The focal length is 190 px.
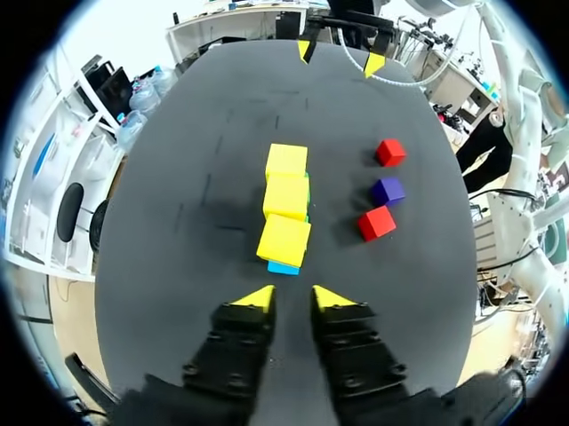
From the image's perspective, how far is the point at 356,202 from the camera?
9.19 inches

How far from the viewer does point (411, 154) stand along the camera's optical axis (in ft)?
0.881

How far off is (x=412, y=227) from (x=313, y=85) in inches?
12.70

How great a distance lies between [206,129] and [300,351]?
350mm

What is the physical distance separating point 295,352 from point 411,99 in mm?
561

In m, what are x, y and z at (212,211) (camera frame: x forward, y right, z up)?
(0.221, -0.102, 0.007)

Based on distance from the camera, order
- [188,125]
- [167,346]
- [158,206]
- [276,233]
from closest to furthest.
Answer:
[276,233] < [167,346] < [158,206] < [188,125]

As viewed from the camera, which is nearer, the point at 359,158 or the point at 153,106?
the point at 359,158

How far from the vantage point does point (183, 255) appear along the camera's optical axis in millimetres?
201

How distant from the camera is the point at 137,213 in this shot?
0.213m

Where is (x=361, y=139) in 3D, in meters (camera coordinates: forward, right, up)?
(0.269, 0.110, 0.125)

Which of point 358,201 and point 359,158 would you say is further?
point 359,158

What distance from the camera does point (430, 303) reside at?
0.628ft

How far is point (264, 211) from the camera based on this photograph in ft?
0.435

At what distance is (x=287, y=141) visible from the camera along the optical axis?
0.259 meters

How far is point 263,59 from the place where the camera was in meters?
0.353

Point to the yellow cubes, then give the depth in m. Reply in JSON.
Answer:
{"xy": [284, 196], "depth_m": 0.134}

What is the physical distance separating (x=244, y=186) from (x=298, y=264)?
147mm
